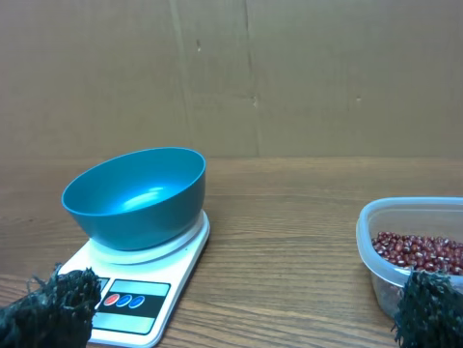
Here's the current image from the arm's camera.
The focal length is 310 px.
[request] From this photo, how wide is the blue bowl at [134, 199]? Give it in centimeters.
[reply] ~13.5 cm
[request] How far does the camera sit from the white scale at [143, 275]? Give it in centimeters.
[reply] ~33.7 cm
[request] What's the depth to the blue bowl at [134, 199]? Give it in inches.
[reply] ~17.3 in
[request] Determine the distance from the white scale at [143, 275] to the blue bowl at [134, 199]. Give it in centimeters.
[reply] ~13.4 cm
